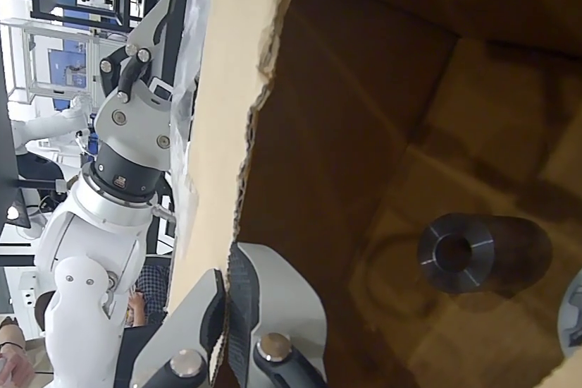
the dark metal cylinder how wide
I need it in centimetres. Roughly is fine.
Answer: 4cm.
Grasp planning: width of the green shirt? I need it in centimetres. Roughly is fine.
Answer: Can't see any green shirt.
